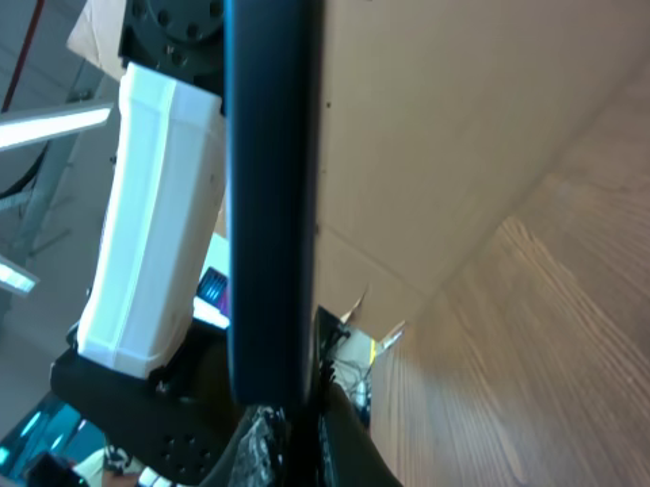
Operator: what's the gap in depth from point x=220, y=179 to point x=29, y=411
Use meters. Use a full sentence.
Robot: The front-to-back separation from point x=220, y=179 back to point x=29, y=411 is 4.25 m.
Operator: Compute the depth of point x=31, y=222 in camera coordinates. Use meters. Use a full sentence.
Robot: The estimated depth of point x=31, y=222 from the camera is 4.08 m.
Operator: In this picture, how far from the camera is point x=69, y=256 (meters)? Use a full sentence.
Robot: The camera sees point x=69, y=256 at a depth of 4.31 m.
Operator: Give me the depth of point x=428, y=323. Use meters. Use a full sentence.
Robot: The camera sees point x=428, y=323 at a depth of 0.82 m.
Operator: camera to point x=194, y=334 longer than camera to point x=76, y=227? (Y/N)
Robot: N
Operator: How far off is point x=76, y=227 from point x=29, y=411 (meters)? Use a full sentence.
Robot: The distance from point x=29, y=411 to point x=76, y=227 is 2.04 m.
